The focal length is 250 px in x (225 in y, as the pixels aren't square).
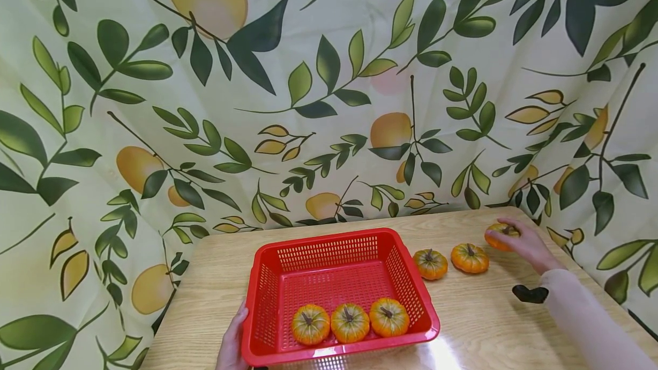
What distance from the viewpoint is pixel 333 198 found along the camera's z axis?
0.726m

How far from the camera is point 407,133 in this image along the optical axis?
57.9 cm

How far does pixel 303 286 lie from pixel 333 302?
87mm

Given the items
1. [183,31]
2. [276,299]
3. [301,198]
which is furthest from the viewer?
[301,198]

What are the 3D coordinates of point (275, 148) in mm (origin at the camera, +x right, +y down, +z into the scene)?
(-127, -95, 587)

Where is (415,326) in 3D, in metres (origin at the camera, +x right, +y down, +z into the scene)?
(0.164, 0.300, 0.477)

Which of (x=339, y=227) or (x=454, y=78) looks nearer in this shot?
(x=454, y=78)

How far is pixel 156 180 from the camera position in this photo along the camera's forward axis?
60.2 cm

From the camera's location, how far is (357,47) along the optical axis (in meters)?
0.451

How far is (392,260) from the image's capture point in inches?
23.78

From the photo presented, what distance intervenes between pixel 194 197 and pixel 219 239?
175 mm

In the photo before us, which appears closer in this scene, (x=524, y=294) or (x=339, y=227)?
(x=524, y=294)

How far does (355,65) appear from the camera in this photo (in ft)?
1.549

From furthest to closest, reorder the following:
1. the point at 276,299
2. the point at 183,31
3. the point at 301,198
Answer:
the point at 301,198 → the point at 276,299 → the point at 183,31

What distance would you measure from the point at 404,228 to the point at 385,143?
1.023ft

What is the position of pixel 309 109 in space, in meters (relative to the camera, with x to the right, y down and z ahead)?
(-0.040, -0.176, 0.521)

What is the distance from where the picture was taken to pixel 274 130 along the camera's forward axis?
0.550 meters

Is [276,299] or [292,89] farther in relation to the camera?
[276,299]

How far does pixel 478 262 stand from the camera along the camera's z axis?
1.903ft

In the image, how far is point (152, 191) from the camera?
59.0 cm

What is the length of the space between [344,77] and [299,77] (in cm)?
8.9

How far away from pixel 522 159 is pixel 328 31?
583mm

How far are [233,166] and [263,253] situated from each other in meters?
0.248
